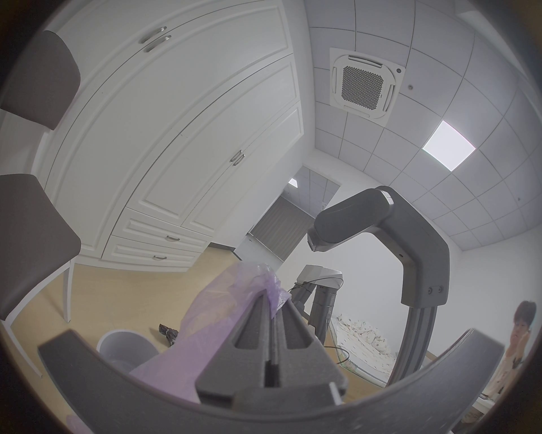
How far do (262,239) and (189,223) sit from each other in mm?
4944

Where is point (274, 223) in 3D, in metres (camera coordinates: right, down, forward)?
(0.183, 0.223, 6.242)

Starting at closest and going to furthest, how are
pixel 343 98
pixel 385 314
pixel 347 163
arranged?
pixel 343 98, pixel 385 314, pixel 347 163

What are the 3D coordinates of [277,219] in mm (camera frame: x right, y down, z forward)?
(283, 80, 6337)

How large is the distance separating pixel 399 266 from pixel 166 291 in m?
3.137

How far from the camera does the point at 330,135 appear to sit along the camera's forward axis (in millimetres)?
2373

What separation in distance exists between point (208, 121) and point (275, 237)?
5333 mm

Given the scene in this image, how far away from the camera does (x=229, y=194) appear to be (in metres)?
1.099

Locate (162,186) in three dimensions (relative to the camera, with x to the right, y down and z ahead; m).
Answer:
(-0.557, -0.159, 0.643)

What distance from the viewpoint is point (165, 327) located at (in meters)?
0.526

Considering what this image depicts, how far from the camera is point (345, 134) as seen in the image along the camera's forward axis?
2.128 metres

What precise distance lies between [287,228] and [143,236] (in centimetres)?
566.2

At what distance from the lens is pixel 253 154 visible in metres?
1.024

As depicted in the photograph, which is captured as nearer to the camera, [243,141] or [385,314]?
[243,141]

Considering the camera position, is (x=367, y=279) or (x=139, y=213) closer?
(x=139, y=213)

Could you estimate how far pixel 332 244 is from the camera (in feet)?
0.433

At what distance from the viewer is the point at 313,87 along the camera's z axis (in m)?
1.691

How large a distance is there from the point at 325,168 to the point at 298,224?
143.93 inches

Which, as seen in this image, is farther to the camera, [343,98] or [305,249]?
[305,249]

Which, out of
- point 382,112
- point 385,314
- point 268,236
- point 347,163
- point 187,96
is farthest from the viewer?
point 268,236

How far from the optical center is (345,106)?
163.9 cm

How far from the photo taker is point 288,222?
20.415 ft

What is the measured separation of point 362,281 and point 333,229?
2647 millimetres
